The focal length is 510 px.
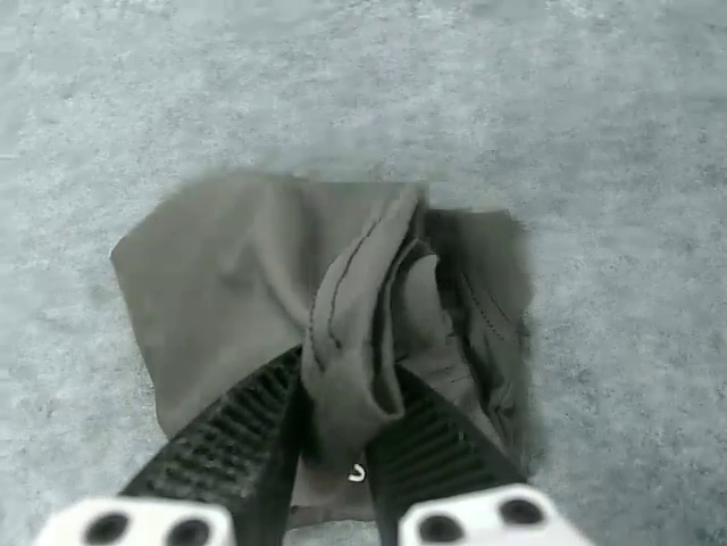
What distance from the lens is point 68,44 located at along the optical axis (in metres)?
0.257

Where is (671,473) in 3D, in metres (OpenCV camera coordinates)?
(0.139, 0.092, 0.227)

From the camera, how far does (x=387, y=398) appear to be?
0.358 feet

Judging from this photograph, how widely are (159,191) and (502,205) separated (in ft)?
0.546

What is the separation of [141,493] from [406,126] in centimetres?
19.6

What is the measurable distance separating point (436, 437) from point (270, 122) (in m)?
0.190

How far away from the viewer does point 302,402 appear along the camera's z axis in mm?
120

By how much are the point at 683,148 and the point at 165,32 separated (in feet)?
0.799

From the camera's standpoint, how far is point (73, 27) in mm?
256

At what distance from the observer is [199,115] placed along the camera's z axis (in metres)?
0.252

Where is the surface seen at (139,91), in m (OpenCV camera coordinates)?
(-0.107, -0.085, 0.255)

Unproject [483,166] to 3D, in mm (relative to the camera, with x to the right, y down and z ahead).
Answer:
(58, -45, 237)

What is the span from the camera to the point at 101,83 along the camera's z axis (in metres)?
0.257

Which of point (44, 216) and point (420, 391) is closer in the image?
point (420, 391)

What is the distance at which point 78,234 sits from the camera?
0.868 ft

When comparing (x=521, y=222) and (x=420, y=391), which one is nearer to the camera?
(x=420, y=391)

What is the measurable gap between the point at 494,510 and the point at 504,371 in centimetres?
13.3

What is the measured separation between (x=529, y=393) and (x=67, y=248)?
0.779 ft

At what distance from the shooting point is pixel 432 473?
88 millimetres

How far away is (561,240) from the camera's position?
234 mm
